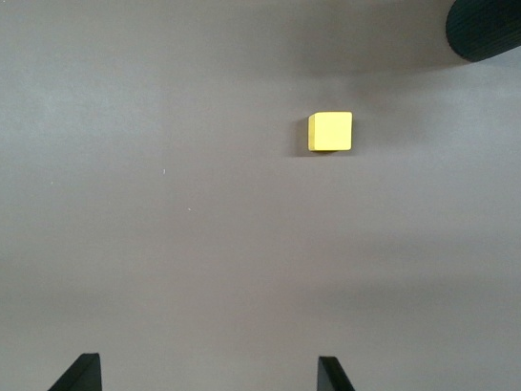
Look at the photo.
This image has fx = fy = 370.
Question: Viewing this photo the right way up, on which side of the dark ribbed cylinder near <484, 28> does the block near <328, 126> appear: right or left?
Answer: left

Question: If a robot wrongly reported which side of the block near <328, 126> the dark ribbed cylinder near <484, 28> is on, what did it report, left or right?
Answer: left

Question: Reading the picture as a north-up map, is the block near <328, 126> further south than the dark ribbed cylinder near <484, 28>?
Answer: yes

